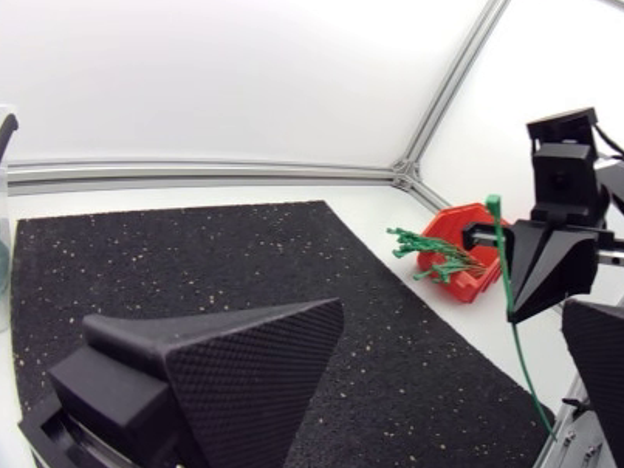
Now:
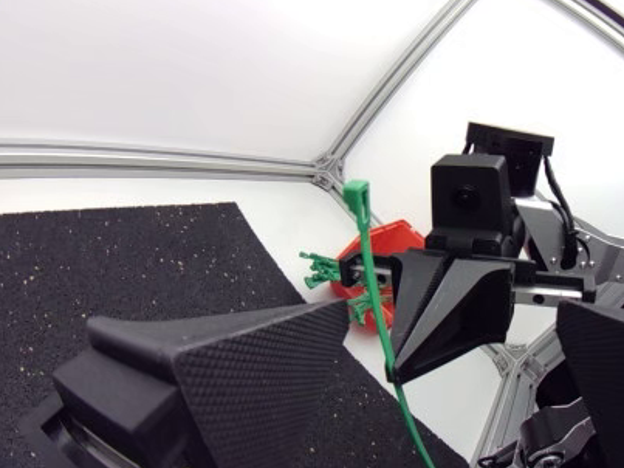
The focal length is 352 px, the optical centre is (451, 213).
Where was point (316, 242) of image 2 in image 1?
[400, 224]
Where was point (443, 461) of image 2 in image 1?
[529, 409]
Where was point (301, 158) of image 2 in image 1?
[379, 164]
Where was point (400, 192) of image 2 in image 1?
[475, 181]
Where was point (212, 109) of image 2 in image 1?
[294, 124]
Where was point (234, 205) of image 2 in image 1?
[323, 202]
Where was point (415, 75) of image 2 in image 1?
[470, 75]
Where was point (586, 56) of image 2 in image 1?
[617, 30]
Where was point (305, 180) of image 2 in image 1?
[386, 183]
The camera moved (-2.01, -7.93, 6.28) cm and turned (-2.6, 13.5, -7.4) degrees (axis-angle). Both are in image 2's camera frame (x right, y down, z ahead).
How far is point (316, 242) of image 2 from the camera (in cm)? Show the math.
Match in image 1: (400, 224)
Lens distortion: too large to triangulate
Estimated depth ~ 67.1 cm
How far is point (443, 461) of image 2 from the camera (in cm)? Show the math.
Match in image 1: (529, 409)
Lens distortion: too large to triangulate
Estimated depth ~ 40.9 cm
